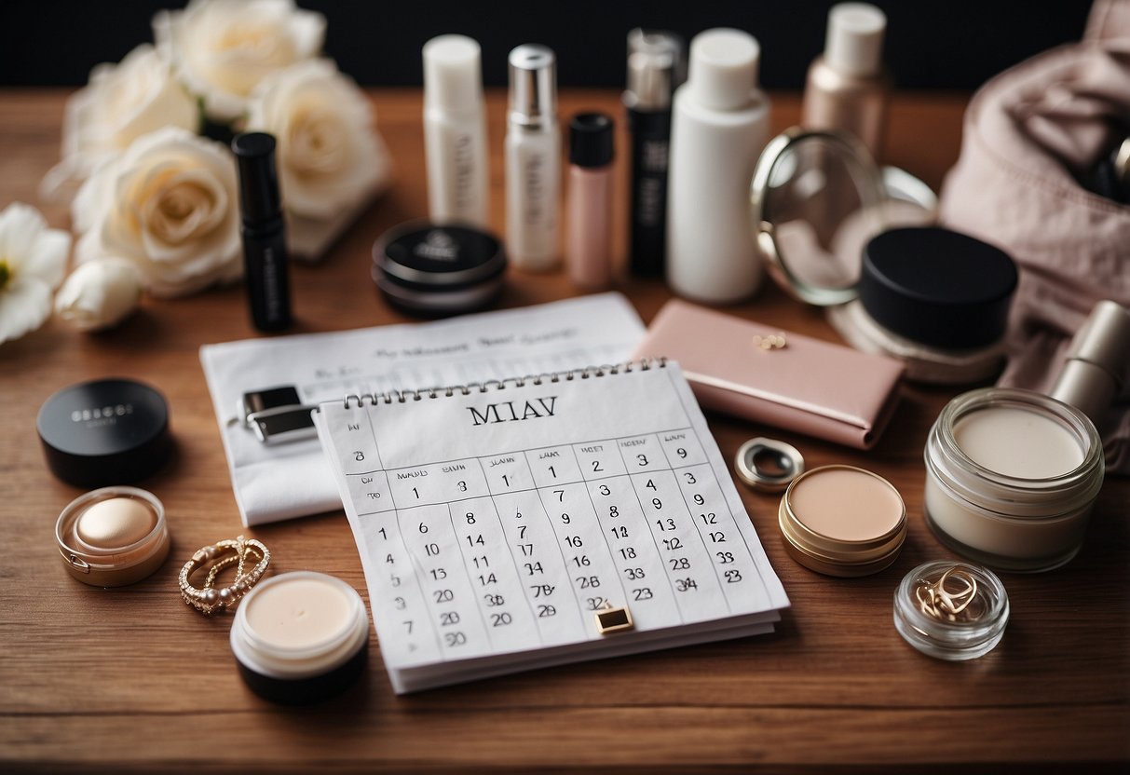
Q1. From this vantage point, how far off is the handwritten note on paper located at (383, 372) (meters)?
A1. about 0.779 m

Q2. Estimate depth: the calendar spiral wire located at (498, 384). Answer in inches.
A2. about 28.4 in

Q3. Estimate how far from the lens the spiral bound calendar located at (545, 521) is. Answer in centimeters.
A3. about 67.2 cm

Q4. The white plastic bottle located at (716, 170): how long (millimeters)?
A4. about 132 mm

